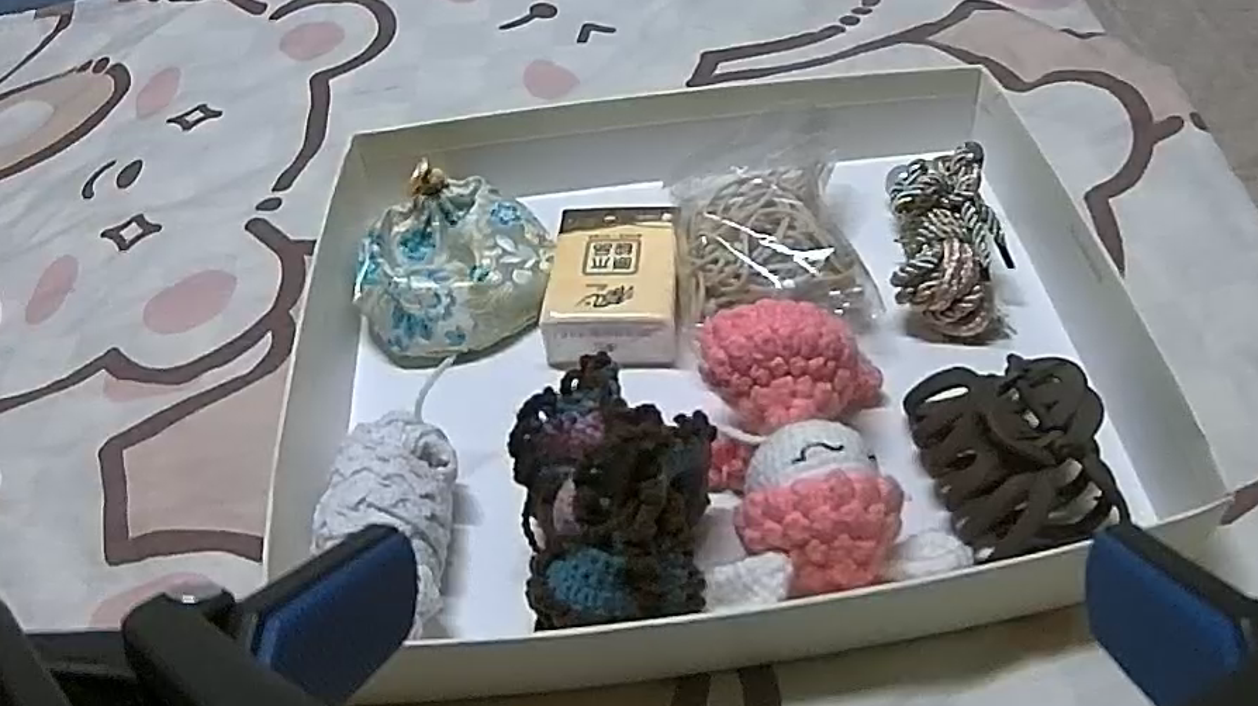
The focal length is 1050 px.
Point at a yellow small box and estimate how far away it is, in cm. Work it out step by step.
Location: (608, 297)
Edge pixels: (547, 287), (675, 286)
Apparent size = sqrt((675 - 547)**2 + (287 - 286)**2) = 128 px
Actual size ~ 5.3 cm
Depth = focal length * actual size / apparent size = 1050 * 5.3 / 128 = 43.5 cm
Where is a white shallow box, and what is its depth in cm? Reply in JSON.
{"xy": [608, 152], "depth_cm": 50.7}
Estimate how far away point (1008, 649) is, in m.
0.33
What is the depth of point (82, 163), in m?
0.53
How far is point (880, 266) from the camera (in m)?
0.47
